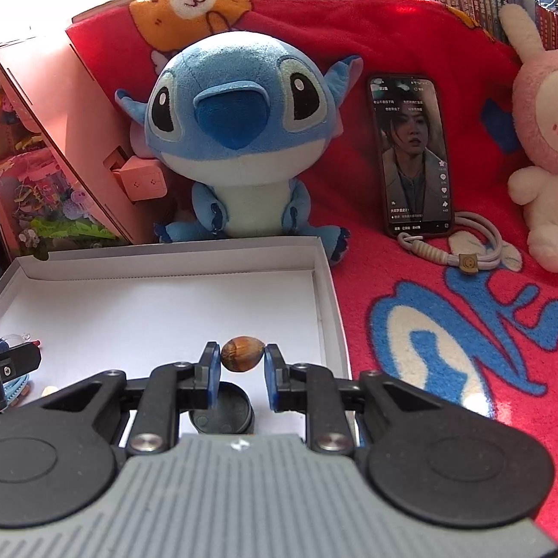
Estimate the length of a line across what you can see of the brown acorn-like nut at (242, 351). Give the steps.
Physical size ≈ 1.7 cm
Edges: (242, 336), (242, 372)
Size in pixels = 372 - 336 = 36 px
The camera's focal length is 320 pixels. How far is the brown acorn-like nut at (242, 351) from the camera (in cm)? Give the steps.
Depth = focal length · physical size / size in pixels = 320 · 1.7 / 36 = 15.1 cm
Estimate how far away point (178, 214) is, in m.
0.28
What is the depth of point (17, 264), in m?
0.28
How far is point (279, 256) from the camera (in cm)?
25.2
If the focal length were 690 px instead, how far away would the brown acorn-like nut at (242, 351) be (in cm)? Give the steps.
Depth = focal length · physical size / size in pixels = 690 · 1.7 / 36 = 32.6 cm
